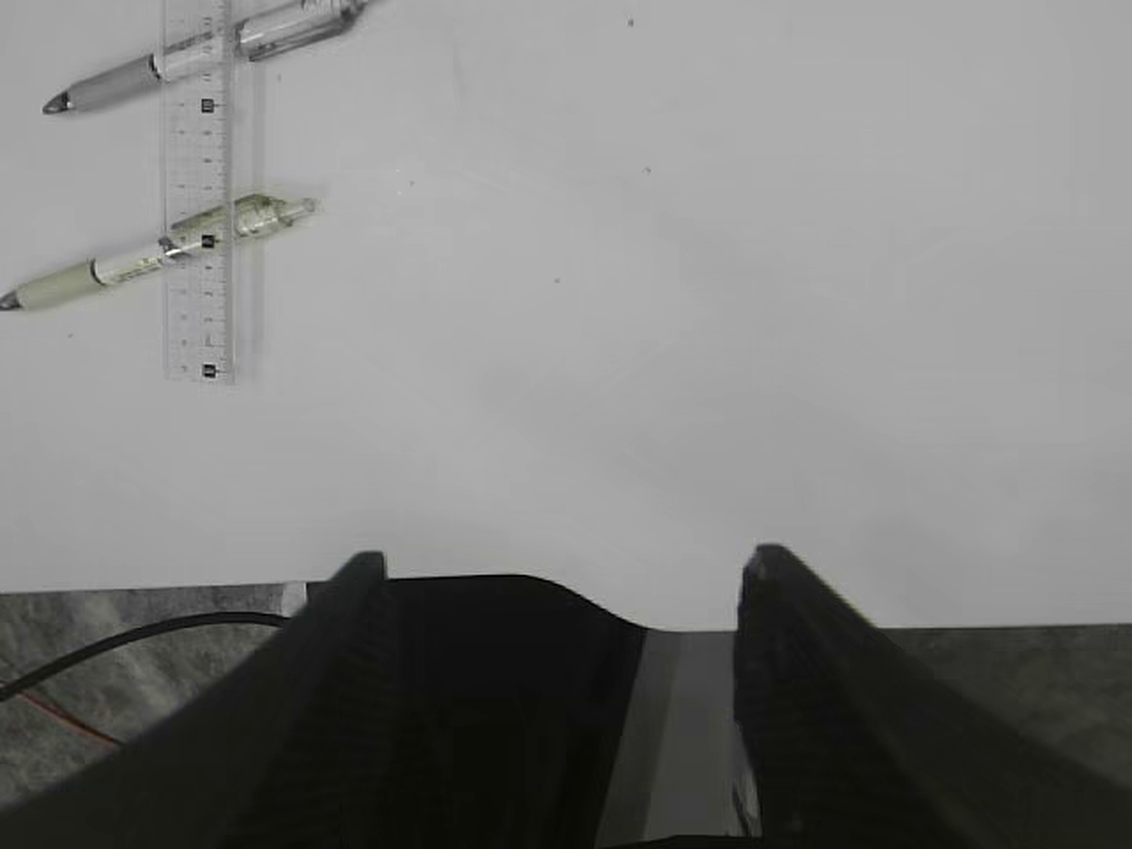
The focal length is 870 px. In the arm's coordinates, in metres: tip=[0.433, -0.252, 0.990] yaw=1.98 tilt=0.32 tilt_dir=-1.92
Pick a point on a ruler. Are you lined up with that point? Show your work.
Ruler: pixel (195, 101)
Going straight down, the gripper lands at: (681, 348)
Offset right in the image ≈ -0.184 m
Offset up in the image ≈ 0.088 m
Image right, in the arm's axes = (cos(yaw), sin(yaw)) = (cos(1.98), sin(1.98)) = (-0.398, 0.917)
Image up, in the arm's axes = (-sin(yaw), cos(yaw)) = (-0.917, -0.398)
Move = offset right · image right + offset up · image up = -0.184 · (-0.398, 0.917) + 0.088 · (-0.917, -0.398) = (-0.007, -0.204) m
Goal = tip + move = (0.433, -0.252) + (-0.007, -0.204) = (0.426, -0.456) m
Distance to move = √((-0.007)² + (-0.204)²) = 0.204 m
Lined up (within 0.02 m)? 0.204 ≥ 0.02, so no
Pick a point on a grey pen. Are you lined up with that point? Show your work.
Grey pen: pixel (257, 34)
Going straight down, the gripper lands at: (681, 348)
Offset right in the image ≈ -0.160 m
Offset up in the image ≈ 0.112 m
Image right, in the arm's axes = (cos(yaw), sin(yaw)) = (cos(1.98), sin(1.98)) = (-0.398, 0.917)
Image up, in the arm's axes = (-sin(yaw), cos(yaw)) = (-0.917, -0.398)
Move = offset right · image right + offset up · image up = -0.160 · (-0.398, 0.917) + 0.112 · (-0.917, -0.398) = (-0.039, -0.191) m
Goal = tip + move = (0.433, -0.252) + (-0.039, -0.191) = (0.394, -0.443) m
Distance to move = √((-0.039)² + (-0.191)²) = 0.195 m
Lined up (within 0.02 m)? 0.195 ≥ 0.02, so no
